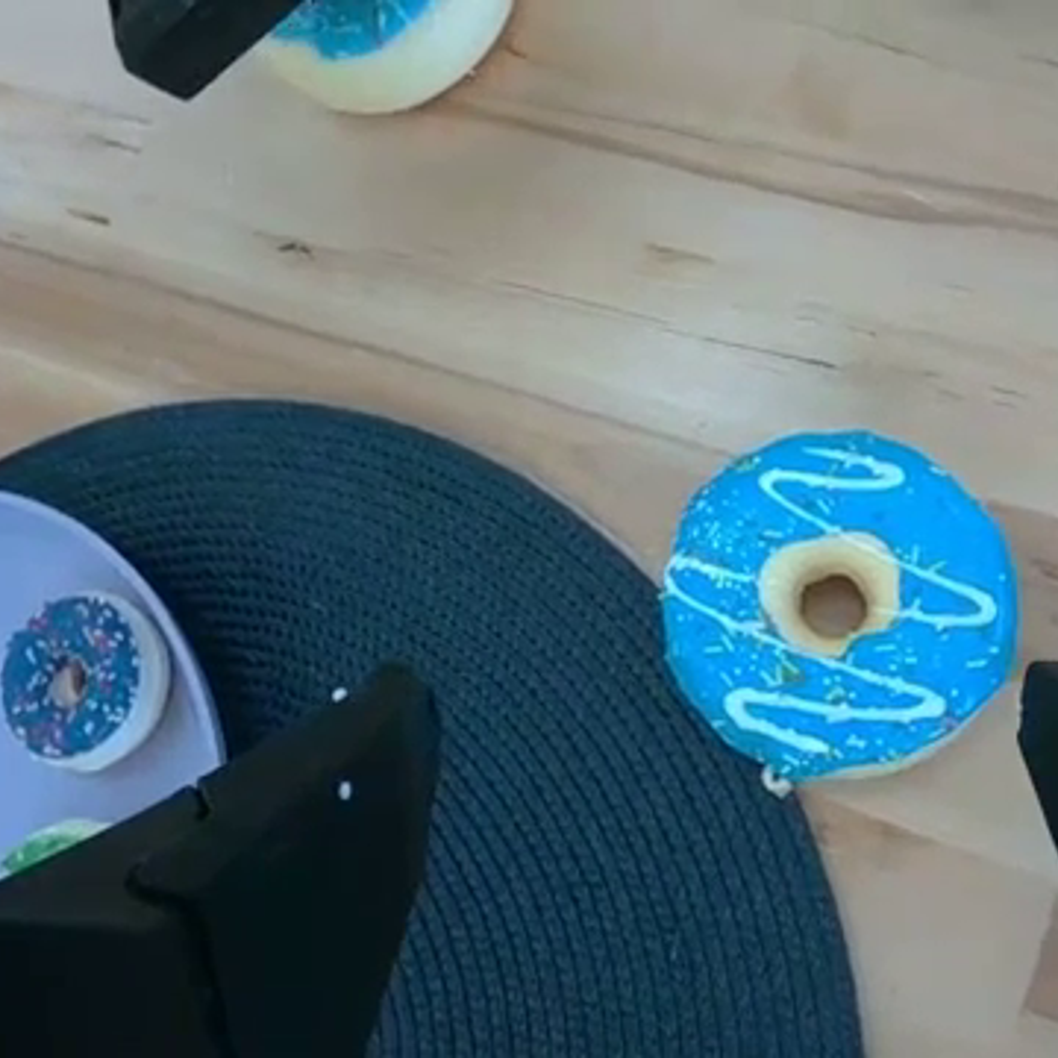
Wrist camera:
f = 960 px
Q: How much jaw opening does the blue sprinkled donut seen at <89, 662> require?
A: 49 mm
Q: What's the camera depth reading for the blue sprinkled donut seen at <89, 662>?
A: 261 mm
